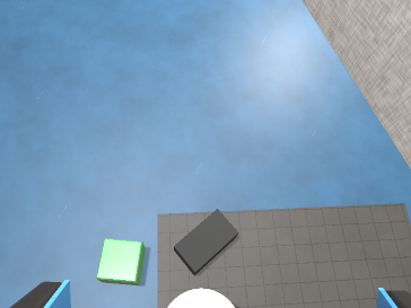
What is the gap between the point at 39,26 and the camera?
1.958 ft

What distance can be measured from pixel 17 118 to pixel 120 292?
0.28m

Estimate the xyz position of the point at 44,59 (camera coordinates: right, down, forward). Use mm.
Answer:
(-249, -147, 572)

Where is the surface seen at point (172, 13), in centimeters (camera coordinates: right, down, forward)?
(-5.7, -24.3, 62.4)

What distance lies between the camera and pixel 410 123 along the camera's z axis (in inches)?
28.04

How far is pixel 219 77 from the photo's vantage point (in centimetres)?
57.6

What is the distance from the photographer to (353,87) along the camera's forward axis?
22.90 inches

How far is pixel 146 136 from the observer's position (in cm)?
52.8

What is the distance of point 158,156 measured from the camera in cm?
51.7

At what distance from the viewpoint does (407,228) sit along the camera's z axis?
49.4cm

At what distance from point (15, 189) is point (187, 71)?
29.2 cm

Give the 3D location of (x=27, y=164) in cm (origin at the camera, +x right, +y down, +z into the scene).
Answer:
(-23.7, 1.3, 50.2)

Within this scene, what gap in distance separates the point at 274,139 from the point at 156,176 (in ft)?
0.58

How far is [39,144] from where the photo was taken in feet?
1.69

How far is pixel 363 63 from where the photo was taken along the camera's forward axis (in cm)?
78.6
